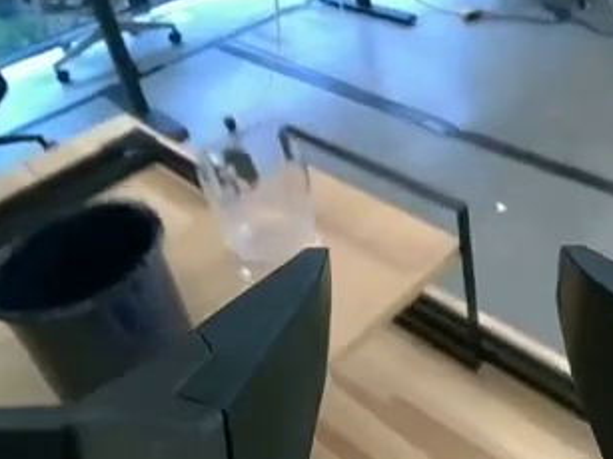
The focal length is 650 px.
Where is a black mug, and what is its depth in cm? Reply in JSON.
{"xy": [84, 250], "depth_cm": 39.8}
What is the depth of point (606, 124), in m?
2.499
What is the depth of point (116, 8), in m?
3.451
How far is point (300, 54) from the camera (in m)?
3.309
